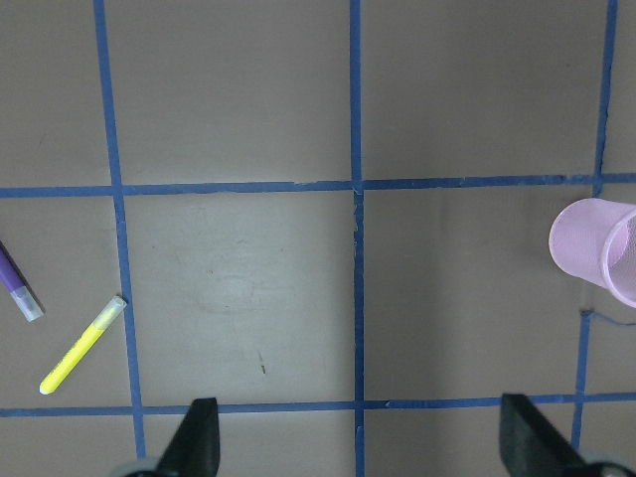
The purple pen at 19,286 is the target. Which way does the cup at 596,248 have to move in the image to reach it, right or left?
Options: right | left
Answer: left
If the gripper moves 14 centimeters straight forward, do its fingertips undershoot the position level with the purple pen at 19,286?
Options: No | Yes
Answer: Yes
